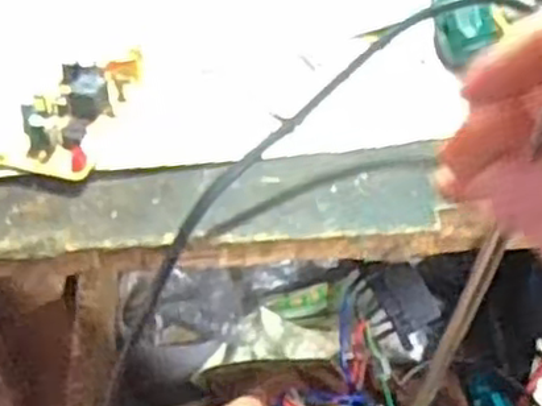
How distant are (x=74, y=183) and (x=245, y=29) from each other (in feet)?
0.484

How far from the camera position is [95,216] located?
16.06 inches

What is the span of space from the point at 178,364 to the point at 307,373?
0.077 meters

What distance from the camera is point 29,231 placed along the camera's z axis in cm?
40.0

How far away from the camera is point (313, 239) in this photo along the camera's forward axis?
1.323 feet

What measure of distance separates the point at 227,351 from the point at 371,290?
0.102 metres

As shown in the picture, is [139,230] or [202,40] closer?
[139,230]

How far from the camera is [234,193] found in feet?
1.394

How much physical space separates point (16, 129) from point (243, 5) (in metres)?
0.164

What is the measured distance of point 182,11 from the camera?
0.523 metres

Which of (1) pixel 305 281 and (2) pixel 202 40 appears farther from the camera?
(1) pixel 305 281

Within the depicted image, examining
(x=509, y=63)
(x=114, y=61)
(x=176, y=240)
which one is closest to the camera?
(x=509, y=63)

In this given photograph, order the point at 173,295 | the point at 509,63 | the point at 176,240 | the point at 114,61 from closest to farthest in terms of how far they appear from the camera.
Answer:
the point at 509,63, the point at 176,240, the point at 114,61, the point at 173,295

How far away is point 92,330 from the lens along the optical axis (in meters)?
0.476

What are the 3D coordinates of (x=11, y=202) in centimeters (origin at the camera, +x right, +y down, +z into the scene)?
(-12.4, 0.0, 41.5)

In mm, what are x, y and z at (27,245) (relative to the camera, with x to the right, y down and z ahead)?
(-111, 19, 394)

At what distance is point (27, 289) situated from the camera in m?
0.484

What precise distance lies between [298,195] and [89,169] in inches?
4.03

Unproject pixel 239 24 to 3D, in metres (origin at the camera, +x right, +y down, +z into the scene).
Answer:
(-0.018, -0.102, 0.508)

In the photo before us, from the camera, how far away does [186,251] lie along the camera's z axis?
1.296 ft

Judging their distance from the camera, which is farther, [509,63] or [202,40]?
[202,40]

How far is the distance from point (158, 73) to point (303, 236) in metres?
0.139

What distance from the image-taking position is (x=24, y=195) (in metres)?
0.418
